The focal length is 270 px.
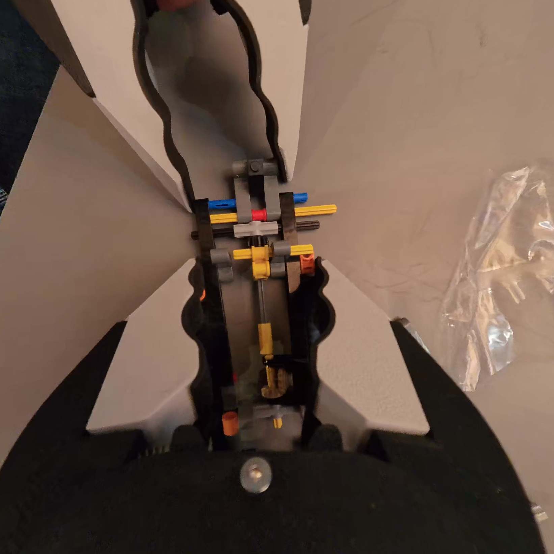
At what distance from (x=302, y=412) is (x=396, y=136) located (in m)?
0.161

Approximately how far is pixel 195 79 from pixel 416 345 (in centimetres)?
18.4

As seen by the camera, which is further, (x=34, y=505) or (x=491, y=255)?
(x=491, y=255)

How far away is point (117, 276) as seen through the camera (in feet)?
0.512

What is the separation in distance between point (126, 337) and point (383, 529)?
76 millimetres

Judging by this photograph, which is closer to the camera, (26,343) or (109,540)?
(109,540)

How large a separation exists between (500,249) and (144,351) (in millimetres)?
183

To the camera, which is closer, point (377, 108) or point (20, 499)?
point (20, 499)

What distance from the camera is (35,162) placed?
160 millimetres

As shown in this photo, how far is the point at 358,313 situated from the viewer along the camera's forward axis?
96mm

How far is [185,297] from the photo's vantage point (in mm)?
98

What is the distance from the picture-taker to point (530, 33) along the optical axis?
166mm

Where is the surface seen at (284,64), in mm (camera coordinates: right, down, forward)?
(3, -85, 113)

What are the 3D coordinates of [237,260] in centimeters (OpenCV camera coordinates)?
(-2.3, -0.9, 15.7)

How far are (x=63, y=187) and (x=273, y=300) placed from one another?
145mm

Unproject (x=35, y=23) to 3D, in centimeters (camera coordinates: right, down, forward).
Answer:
(-7.9, -8.3, 8.7)

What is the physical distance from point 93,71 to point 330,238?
4.98 inches

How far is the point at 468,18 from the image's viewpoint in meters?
0.166

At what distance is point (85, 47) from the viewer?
9.4 centimetres

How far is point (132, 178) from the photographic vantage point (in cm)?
16.0

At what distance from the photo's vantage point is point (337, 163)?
0.161m
